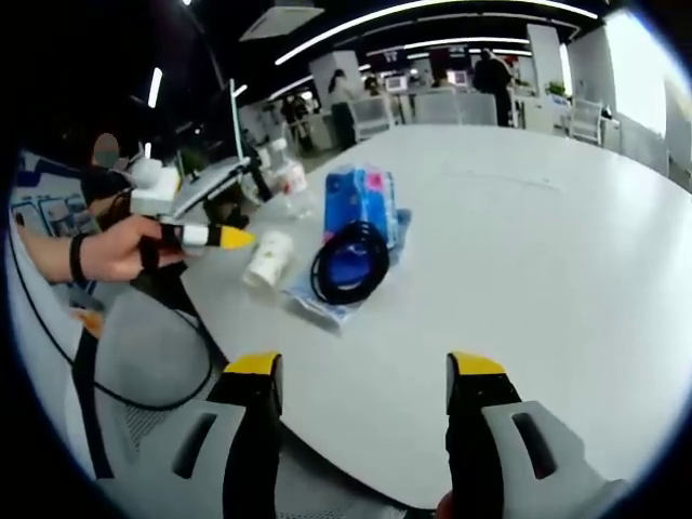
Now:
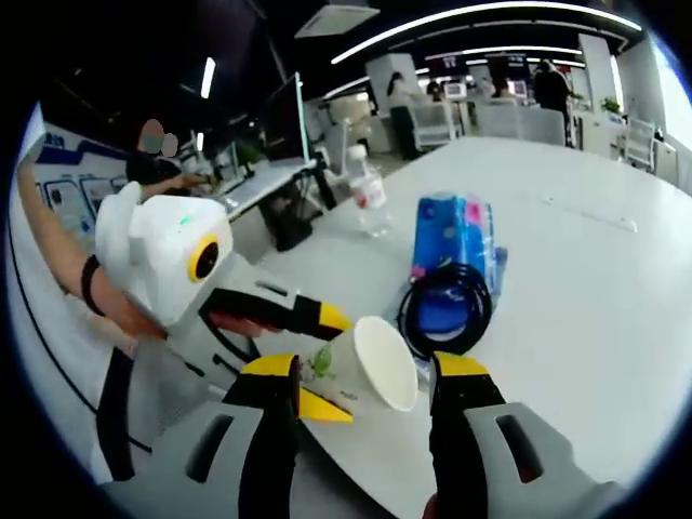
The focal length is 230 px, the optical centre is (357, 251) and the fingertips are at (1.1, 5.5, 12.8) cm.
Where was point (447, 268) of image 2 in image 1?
[349, 228]
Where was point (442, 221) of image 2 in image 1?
[346, 191]
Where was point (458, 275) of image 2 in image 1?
[361, 233]
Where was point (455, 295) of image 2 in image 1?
[359, 250]
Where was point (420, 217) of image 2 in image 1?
[328, 191]
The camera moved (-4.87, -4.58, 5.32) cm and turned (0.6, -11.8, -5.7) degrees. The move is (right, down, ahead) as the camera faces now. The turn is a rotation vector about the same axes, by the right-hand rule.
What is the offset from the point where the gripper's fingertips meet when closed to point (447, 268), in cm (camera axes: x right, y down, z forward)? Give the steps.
In image 1: (349, 228)
Lens distortion: too large to triangulate
Depth ≈ 25.7 cm
Right of the camera ≈ 10.6 cm
Down from the camera ≈ 2.0 cm
Offset = (right, down, depth) - fingertips = (10.6, 2.0, 25.7) - (1.1, 5.5, 12.8) = (9.5, -3.5, 12.9) cm
Between the fingers? no
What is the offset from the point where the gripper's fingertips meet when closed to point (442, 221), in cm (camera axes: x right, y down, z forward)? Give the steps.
In image 1: (346, 191)
Lens distortion: too large to triangulate
Depth ≈ 28.8 cm
Right of the camera ≈ 11.3 cm
Down from the camera ≈ -4.1 cm
Offset = (right, down, depth) - fingertips = (11.3, -4.1, 28.8) - (1.1, 5.5, 12.8) = (10.2, -9.6, 16.0) cm
Between the fingers? no
